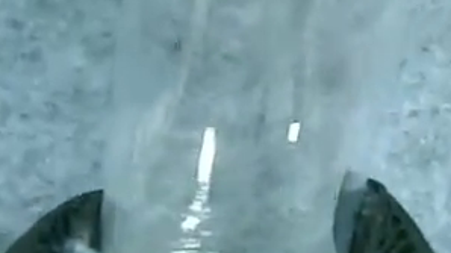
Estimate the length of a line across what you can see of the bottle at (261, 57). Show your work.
True size ≈ 4.7 cm
Edge pixels: (118, 42), (371, 69)
Size in pixels = √((371 - 118)² + (69 - 42)²) = 254 px
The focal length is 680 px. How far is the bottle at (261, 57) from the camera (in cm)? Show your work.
Depth = focal length × true size / size in pixels = 680 × 4.7 / 254 = 12.6 cm
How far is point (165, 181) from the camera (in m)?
0.12
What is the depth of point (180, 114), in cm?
12.7
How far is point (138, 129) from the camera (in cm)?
12.7
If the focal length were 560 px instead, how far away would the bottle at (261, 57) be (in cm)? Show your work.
Depth = focal length × true size / size in pixels = 560 × 4.7 / 254 = 10.4 cm
